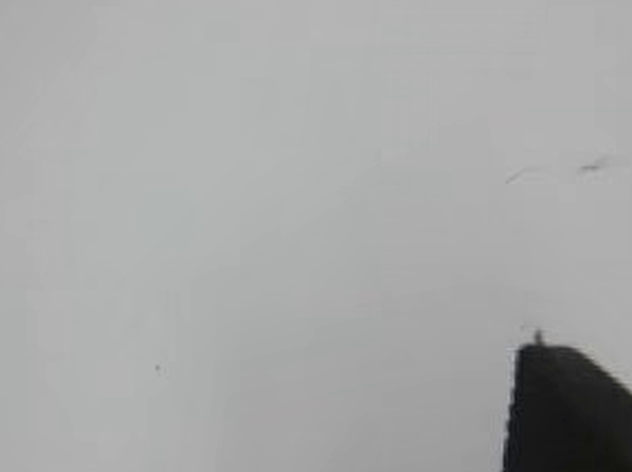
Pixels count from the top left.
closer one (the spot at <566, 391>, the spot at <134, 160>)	The spot at <566, 391>
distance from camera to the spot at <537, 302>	37.3 cm
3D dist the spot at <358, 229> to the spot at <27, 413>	13.1 cm
